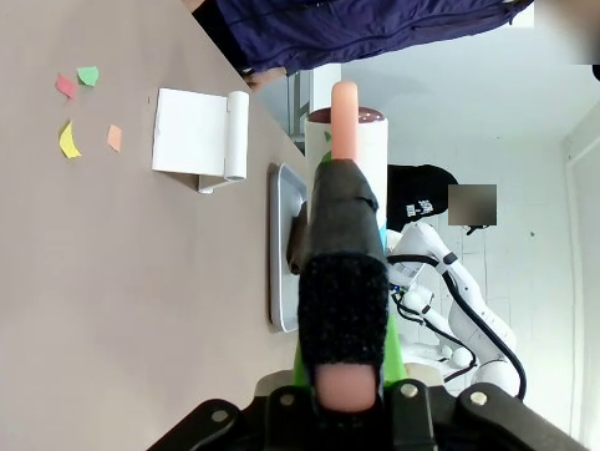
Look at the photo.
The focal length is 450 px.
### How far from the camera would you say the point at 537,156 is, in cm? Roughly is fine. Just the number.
399

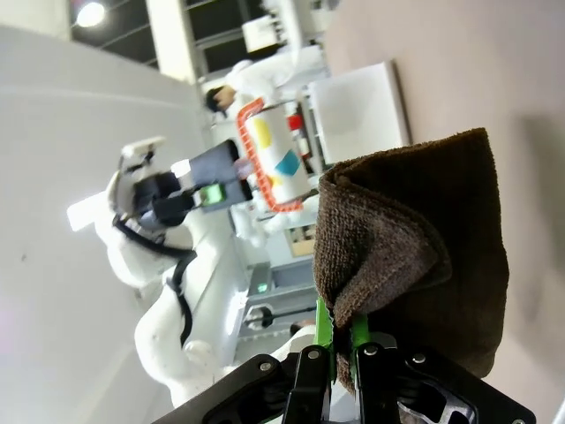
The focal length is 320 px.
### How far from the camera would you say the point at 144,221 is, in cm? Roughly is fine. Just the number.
45

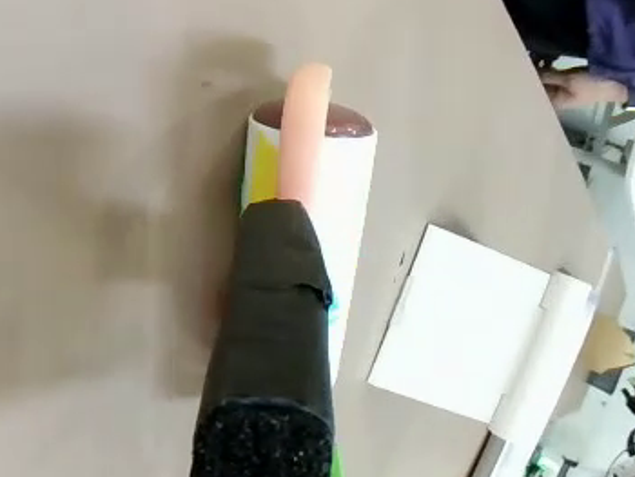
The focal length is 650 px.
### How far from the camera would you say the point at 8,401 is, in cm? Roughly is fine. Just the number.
17

